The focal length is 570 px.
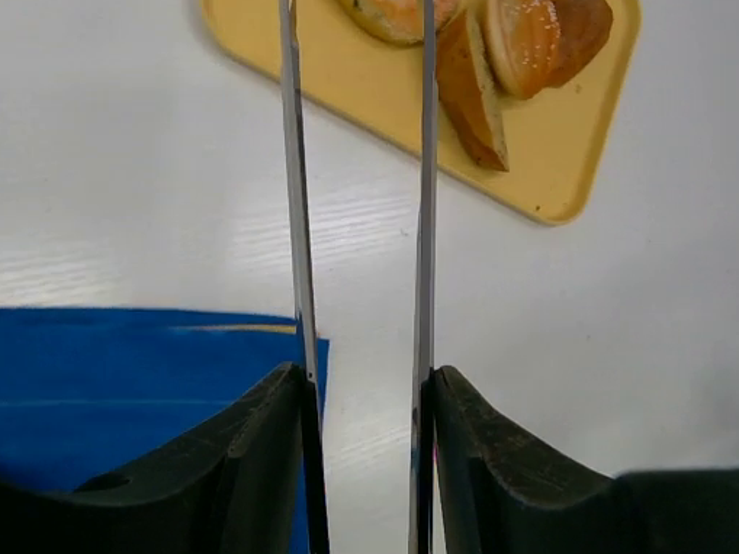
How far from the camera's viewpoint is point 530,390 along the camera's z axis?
42.4 cm

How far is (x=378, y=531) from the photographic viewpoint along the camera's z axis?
1.229ft

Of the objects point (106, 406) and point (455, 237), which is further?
point (455, 237)

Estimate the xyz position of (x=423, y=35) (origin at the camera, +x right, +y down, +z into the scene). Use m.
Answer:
(0.036, -0.159, 0.380)

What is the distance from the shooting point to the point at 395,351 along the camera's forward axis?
1.262 ft

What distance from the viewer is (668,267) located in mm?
480

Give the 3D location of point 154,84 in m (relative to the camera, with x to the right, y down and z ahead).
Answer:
(-0.124, -0.111, 0.336)

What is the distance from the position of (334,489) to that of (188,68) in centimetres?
27.5

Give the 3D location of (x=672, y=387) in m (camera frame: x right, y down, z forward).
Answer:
(0.265, 0.097, 0.479)

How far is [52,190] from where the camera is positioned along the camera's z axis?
315 mm

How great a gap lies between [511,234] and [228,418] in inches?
13.78

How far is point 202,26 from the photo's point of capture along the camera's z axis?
0.348 m

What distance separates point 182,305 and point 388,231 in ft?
0.461

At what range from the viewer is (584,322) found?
1.459 feet

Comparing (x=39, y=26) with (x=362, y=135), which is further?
(x=362, y=135)

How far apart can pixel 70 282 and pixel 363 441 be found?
0.659ft

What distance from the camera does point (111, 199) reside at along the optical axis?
32.5cm

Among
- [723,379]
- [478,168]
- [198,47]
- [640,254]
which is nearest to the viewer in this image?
[198,47]

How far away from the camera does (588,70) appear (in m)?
0.451

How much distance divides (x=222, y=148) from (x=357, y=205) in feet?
0.299

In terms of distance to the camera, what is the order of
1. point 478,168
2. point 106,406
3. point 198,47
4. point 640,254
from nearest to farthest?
point 106,406 < point 198,47 < point 478,168 < point 640,254

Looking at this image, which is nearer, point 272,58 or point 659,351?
point 272,58

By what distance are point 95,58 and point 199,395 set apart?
198 mm
